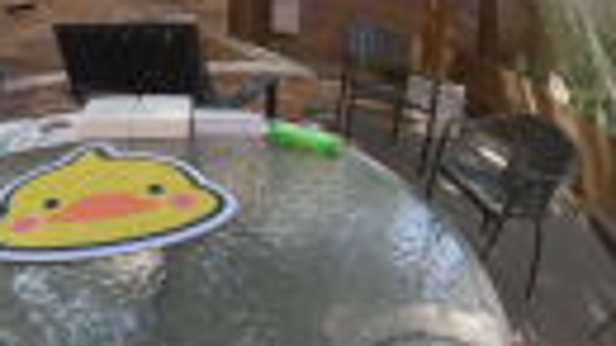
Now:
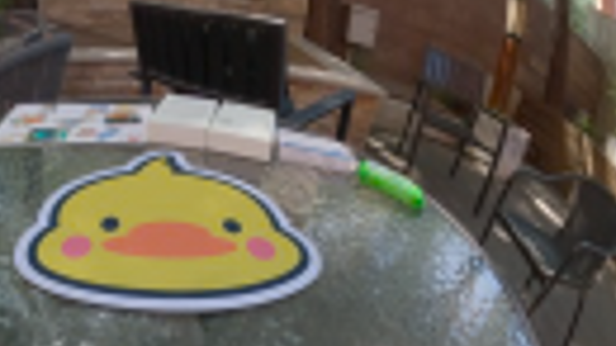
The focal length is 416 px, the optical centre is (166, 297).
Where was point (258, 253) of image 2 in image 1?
[179, 205]
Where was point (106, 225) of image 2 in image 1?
[48, 205]
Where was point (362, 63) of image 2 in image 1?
[290, 51]
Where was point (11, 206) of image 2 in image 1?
out of view
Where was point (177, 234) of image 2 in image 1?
[109, 202]
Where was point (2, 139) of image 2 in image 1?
out of view
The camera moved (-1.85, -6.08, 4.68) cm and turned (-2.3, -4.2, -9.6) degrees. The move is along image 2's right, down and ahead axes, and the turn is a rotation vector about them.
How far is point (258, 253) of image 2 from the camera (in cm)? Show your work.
Match in image 1: (179, 205)
Lens distortion: small
With the camera's turn undone = (179, 205) rotated by (2.3, 4.2, 9.6) degrees = (227, 193)
Parallax in y = 193 - 253 = -60 px
Pixels from centre = 193 - 297 = -104 px
Depth = (focal length × move down - pixels from centre × move ahead) / parallax = (416 × (-6.08) - (-104) × 4.68) / (-60) = (-2529.28 - (-486.72)) / (-60) = -2042.56 / (-60) = 34.0 cm
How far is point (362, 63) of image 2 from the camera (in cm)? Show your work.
Match in image 1: (290, 51)
Lens distortion: too large to triangulate
Estimated depth ≈ 363.8 cm
